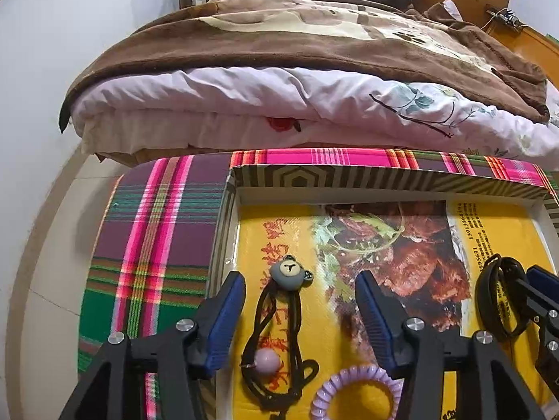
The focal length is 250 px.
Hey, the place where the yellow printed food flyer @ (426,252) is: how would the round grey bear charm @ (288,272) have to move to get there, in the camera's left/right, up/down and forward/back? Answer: 9.7cm to the right / 0.5cm up / 2.3cm forward
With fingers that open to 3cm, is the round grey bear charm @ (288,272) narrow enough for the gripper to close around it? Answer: yes
